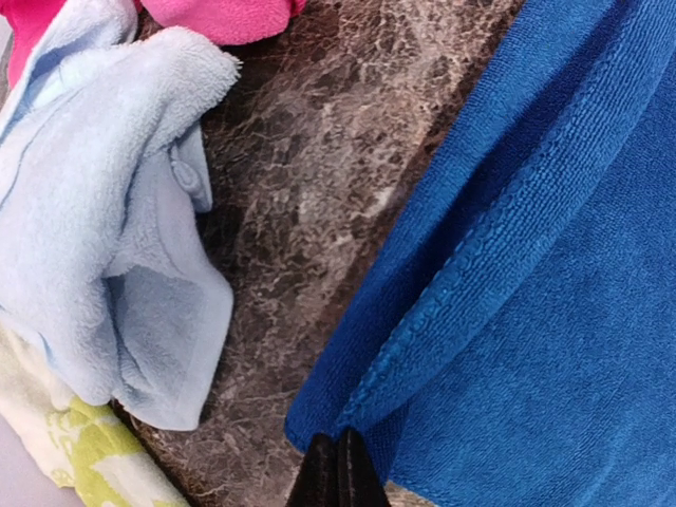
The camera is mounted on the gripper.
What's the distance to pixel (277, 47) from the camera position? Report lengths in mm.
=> 122 millimetres.
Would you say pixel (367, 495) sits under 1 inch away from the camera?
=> No.
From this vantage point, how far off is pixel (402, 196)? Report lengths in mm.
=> 112 millimetres.
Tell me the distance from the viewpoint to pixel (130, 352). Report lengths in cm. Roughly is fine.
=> 15 centimetres.
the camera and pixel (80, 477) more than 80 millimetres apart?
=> Yes.
